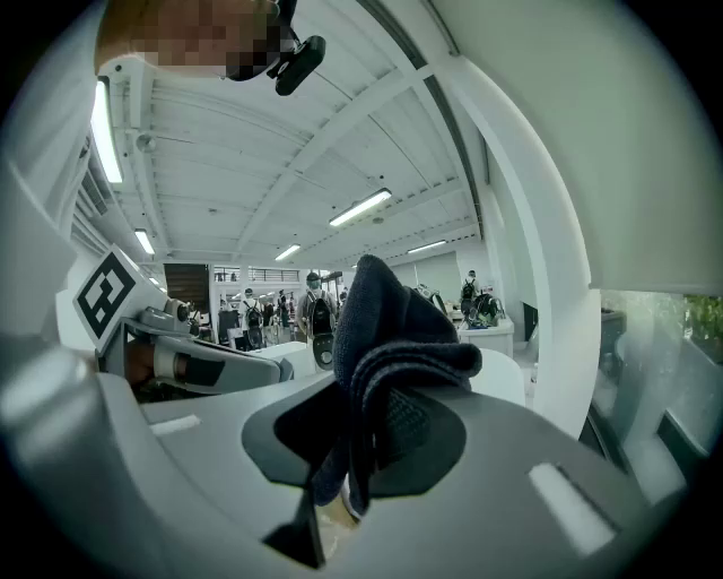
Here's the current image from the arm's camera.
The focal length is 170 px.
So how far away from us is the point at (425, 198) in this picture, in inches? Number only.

101.7

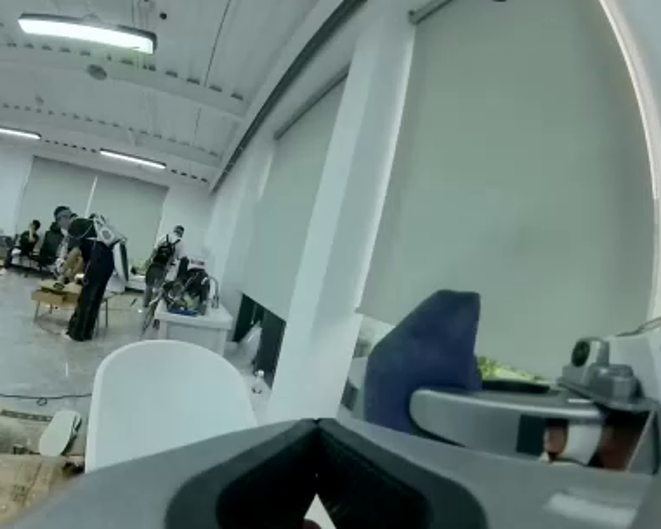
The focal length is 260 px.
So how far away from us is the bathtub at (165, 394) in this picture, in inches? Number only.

44.9

